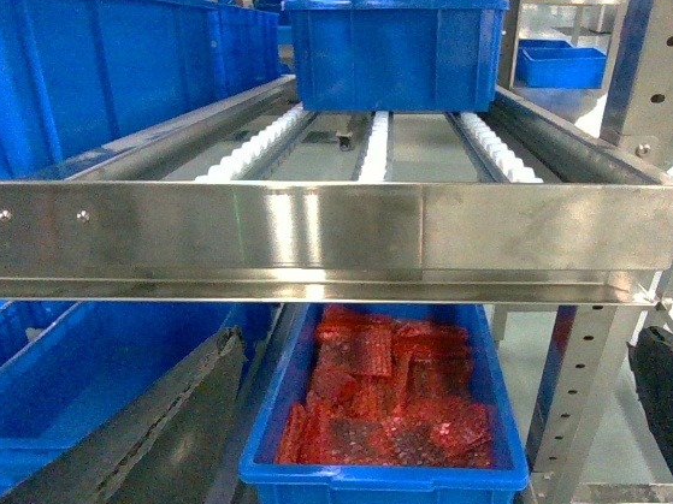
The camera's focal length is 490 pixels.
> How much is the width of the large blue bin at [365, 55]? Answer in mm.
162 millimeters
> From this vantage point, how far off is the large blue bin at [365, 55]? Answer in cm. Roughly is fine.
78 centimeters
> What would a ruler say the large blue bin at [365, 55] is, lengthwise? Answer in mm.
325 millimeters
